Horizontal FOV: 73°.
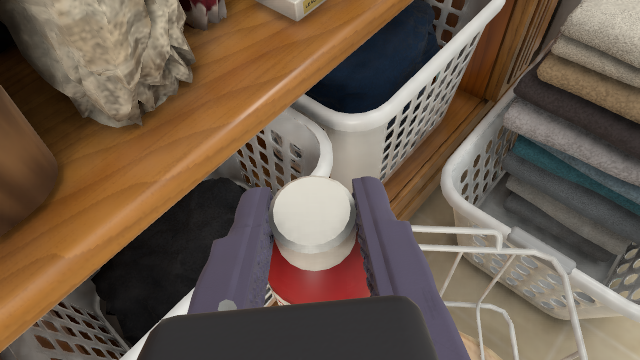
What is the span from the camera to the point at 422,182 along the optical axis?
3.266 feet

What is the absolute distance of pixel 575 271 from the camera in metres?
0.674

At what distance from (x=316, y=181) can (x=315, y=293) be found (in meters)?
0.042

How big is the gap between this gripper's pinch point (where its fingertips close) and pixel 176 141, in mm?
224

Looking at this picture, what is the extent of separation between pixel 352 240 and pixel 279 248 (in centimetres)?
2.6

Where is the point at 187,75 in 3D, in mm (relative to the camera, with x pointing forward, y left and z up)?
(379, 117, 92)

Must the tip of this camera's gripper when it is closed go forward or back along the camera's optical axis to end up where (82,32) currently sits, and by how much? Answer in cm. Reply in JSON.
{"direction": "forward", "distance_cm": 11.2}

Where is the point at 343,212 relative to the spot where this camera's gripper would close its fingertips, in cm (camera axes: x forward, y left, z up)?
(-2.2, -1.1, -0.3)

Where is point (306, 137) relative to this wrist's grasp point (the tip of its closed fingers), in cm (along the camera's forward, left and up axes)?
(48.0, 1.8, 7.3)

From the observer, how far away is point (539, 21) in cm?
97.9

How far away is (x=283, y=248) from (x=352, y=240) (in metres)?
0.025

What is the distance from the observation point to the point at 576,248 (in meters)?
0.991

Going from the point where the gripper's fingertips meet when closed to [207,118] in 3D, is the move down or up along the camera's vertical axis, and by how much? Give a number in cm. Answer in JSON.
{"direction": "up", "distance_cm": 6.1}

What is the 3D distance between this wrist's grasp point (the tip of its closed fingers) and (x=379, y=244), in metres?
0.054

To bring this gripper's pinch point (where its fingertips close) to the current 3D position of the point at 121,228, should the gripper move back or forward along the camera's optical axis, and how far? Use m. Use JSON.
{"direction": "forward", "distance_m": 0.155}

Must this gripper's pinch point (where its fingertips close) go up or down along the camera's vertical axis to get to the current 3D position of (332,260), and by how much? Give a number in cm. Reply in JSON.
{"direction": "down", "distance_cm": 2.0}

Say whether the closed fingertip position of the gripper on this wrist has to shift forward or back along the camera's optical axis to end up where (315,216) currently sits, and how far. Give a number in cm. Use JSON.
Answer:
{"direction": "back", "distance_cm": 2.2}

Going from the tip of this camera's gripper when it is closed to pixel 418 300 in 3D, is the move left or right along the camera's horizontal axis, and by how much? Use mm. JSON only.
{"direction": "right", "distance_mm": 25}

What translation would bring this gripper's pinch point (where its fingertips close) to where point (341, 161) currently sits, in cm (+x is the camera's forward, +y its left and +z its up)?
(60.2, -4.1, 4.2)

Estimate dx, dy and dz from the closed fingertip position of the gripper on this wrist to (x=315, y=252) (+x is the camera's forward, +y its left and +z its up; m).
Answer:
(-0.027, -0.001, -0.015)
